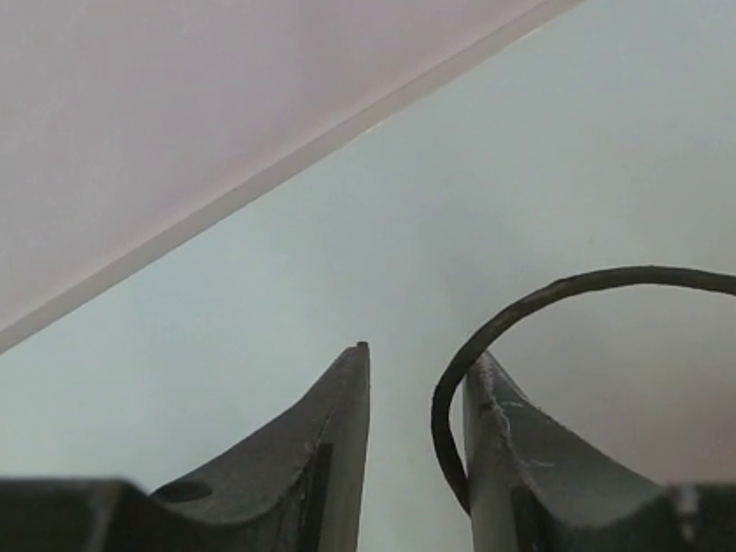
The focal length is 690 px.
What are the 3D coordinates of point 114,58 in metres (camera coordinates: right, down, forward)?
(-0.163, -0.140, 0.455)

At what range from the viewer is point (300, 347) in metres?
0.50

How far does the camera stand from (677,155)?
457mm

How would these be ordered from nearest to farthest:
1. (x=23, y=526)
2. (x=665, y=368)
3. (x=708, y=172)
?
1. (x=23, y=526)
2. (x=665, y=368)
3. (x=708, y=172)

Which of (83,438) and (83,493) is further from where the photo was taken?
(83,438)

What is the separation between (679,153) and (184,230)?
1.283ft

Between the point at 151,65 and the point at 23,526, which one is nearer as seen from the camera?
the point at 23,526

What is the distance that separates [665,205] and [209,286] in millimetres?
344

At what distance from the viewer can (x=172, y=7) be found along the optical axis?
0.44m

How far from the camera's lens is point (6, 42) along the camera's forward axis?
0.42 meters

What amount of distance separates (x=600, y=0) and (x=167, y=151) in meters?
0.36

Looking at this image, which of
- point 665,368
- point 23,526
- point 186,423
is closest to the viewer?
point 23,526

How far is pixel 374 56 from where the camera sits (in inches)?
21.07

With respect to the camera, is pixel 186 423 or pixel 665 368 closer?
pixel 665 368

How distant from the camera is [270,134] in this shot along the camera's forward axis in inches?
22.04

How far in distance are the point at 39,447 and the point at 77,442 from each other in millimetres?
35

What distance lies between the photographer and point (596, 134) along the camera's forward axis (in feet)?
1.59

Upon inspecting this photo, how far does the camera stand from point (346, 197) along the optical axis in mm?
537

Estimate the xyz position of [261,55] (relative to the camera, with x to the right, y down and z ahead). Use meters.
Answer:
(-0.075, -0.157, 0.495)

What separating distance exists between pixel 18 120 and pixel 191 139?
0.383 feet

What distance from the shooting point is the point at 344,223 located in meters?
0.53

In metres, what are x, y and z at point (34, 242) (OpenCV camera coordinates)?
(-0.261, -0.026, 0.555)

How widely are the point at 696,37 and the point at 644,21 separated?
0.04 meters
